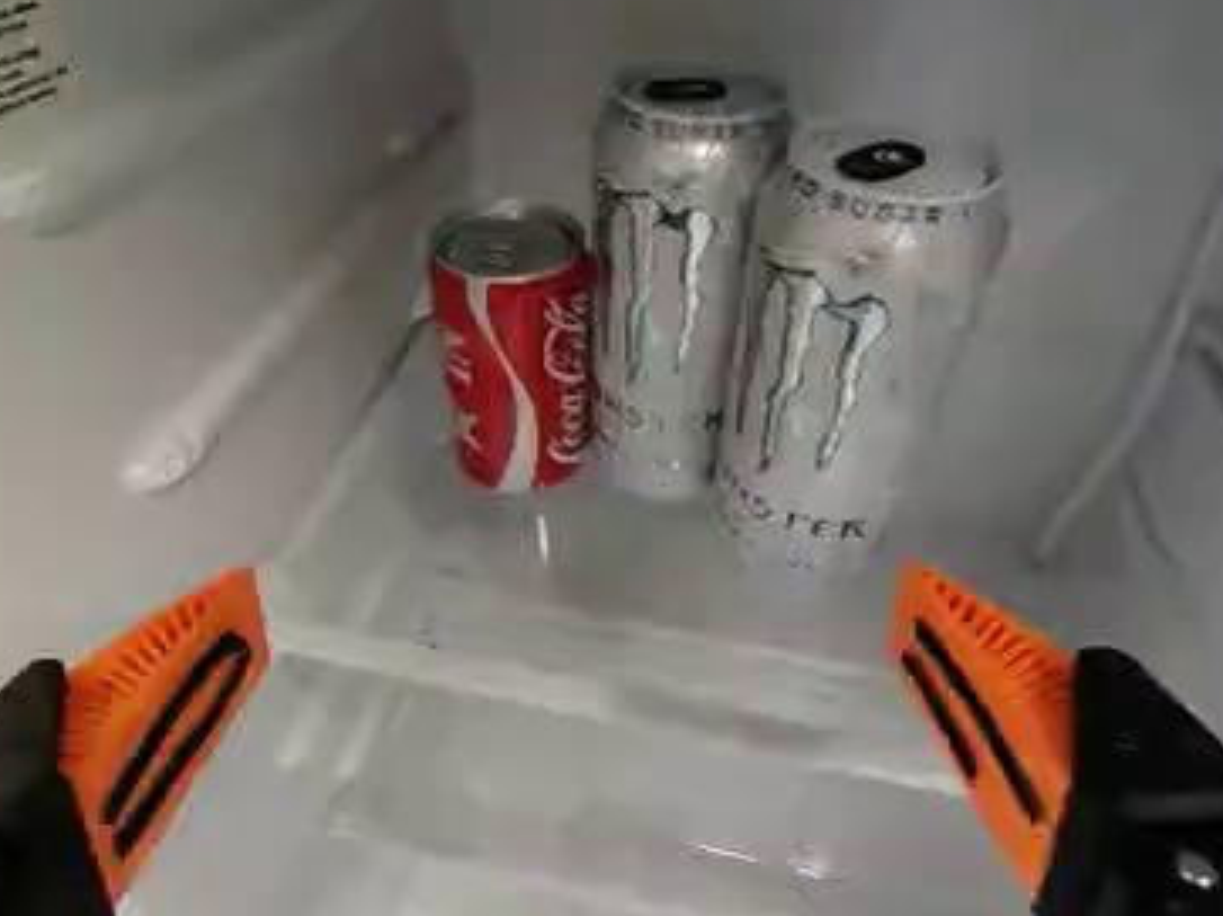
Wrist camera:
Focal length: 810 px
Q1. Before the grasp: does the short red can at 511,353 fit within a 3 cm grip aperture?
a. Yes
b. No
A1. b

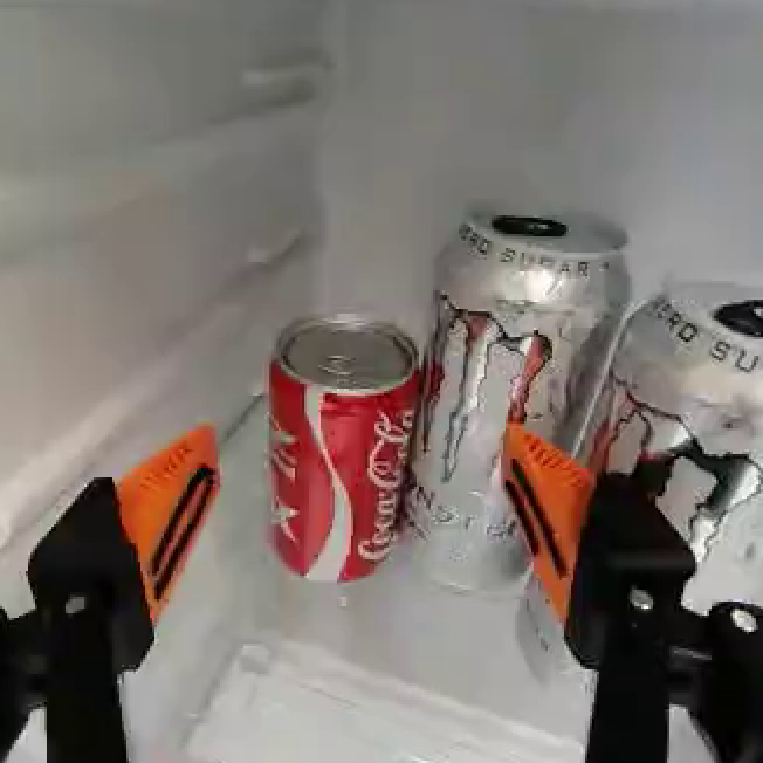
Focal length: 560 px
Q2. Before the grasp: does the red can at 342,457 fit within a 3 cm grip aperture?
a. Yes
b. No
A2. b

